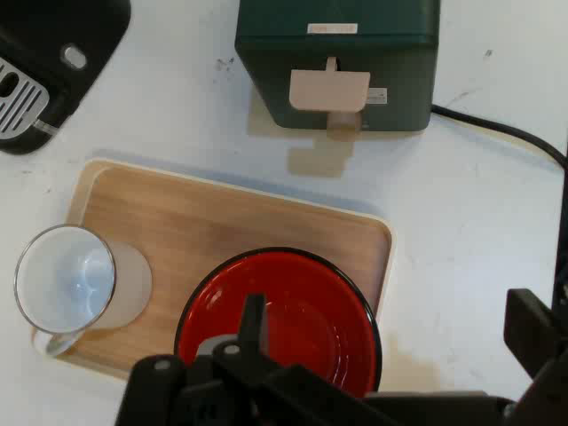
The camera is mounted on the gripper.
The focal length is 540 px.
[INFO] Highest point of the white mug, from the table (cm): 9
